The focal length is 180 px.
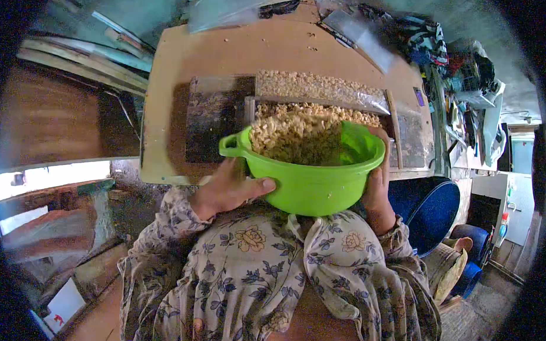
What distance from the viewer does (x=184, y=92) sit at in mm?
390

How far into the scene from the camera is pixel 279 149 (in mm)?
305

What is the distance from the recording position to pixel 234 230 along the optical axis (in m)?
0.21

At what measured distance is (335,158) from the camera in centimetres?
33.6

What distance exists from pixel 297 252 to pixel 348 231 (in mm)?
74

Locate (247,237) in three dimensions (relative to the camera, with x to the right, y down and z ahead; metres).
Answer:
(-0.029, 0.079, 0.201)

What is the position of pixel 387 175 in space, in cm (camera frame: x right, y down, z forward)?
(17.3, 0.8, 23.3)

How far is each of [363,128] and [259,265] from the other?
255mm

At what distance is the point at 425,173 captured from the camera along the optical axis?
0.50 m

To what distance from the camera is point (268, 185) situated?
0.20 metres

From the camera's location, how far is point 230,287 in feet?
0.50

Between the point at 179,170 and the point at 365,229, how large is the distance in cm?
42.3

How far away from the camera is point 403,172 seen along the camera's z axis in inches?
19.95

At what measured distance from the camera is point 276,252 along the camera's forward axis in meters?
0.18

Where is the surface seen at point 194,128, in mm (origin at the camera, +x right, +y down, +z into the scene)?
(-187, -99, 395)

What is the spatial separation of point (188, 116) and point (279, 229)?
346mm
